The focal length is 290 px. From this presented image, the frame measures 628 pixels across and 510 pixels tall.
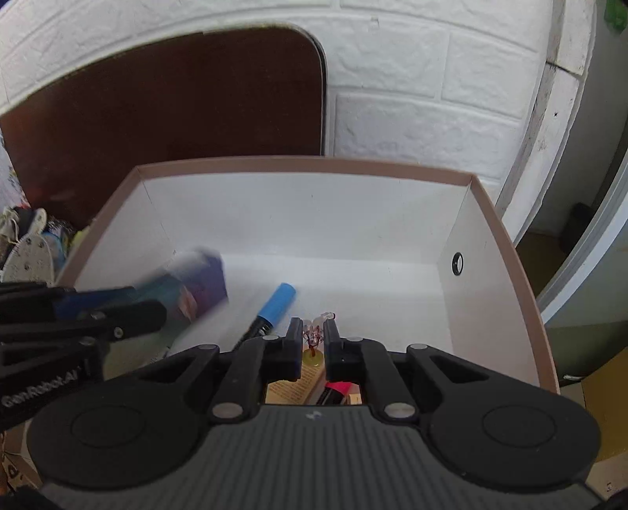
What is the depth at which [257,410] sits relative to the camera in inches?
2.22

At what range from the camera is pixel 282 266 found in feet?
0.973

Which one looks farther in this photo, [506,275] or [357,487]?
[506,275]

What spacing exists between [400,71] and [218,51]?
0.493ft

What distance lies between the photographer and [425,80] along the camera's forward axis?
210mm

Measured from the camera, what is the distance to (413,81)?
213mm

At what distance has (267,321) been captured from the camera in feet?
0.782

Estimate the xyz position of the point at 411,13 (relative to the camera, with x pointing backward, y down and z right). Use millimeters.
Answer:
(-167, -199, 78)

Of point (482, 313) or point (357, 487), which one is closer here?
point (357, 487)

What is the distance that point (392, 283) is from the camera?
0.282 m

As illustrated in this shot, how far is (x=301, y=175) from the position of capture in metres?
0.229

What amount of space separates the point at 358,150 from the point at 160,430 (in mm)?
277

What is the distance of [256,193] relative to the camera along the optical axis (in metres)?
0.245

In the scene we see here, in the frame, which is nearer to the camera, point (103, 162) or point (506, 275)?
point (506, 275)

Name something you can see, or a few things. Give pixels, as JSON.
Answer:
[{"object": "printed yellow card", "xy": [291, 387]}]

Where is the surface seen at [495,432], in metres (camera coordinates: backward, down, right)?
(-0.043, 0.036, 0.037)

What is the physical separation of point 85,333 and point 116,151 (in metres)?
0.238

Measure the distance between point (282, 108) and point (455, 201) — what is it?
0.535 ft
